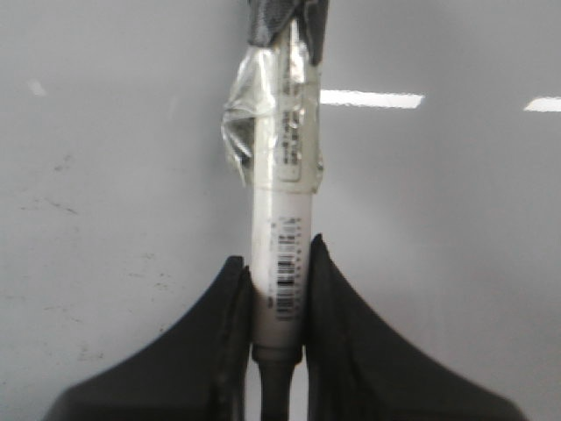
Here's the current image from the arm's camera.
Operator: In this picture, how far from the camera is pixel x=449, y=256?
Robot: It's roughly 15.7cm from the lens.
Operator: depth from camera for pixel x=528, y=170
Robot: 15.4cm from the camera.
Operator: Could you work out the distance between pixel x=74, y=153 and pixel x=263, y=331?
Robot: Approximately 8.7cm.
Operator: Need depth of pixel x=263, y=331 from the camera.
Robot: Around 9.9cm.
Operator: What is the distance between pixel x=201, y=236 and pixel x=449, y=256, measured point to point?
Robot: My estimate is 9.0cm.
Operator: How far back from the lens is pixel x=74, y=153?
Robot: Close to 14.0cm.
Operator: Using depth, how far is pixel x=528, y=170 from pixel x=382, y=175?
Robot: It's about 5.3cm.
